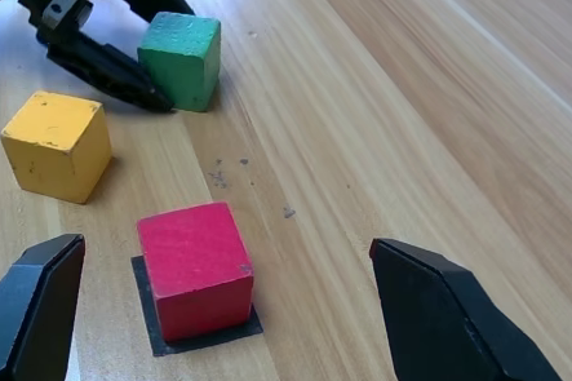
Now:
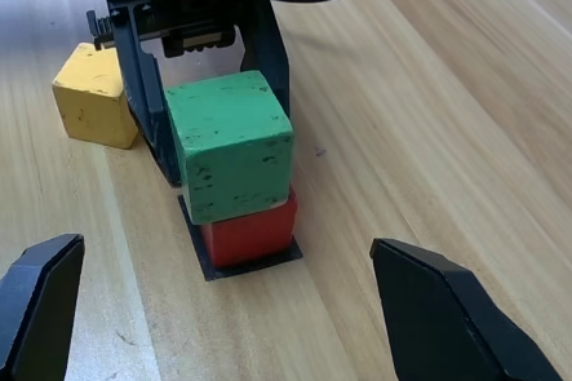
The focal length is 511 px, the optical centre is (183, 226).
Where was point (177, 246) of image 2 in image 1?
[126, 315]
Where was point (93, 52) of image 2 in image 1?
[48, 101]
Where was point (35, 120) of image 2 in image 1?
out of view
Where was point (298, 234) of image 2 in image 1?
[259, 305]
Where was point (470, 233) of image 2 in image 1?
hidden
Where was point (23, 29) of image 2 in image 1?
out of view
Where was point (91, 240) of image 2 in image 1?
hidden
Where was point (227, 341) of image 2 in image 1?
out of view
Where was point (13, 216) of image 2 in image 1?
out of view
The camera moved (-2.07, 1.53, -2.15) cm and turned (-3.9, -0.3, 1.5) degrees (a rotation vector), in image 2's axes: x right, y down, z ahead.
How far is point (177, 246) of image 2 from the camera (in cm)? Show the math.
In image 1: (126, 315)
Lens distortion: small
Corrected for the turn = (126, 315) rotated by (3.9, 0.3, -1.5) degrees = (131, 281)
Parallax in x = 131 - 177 = -46 px
Pixels from centre = 131 - 183 = -52 px
Depth = (focal length * move right - pixels from centre * move ahead) / parallax = (511 * (-2.07) - (-52) * (-2.15)) / (-46) = (-1057.77 - 111.8) / (-46) = -1169.57 / (-46) = 25.4 cm
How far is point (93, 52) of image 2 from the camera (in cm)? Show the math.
In image 1: (48, 101)
Lens distortion: small
Corrected for the turn = (48, 101) rotated by (3.9, 0.3, -1.5) degrees = (45, 67)
Parallax in x = 45 - 93 = -48 px
Pixels from centre = 45 - 183 = -138 px
Depth = (focal length * move right - pixels from centre * move ahead) / parallax = (511 * (-2.07) - (-138) * (-2.15)) / (-48) = (-1057.77 - 296.7) / (-48) = -1354.47 / (-48) = 28.2 cm
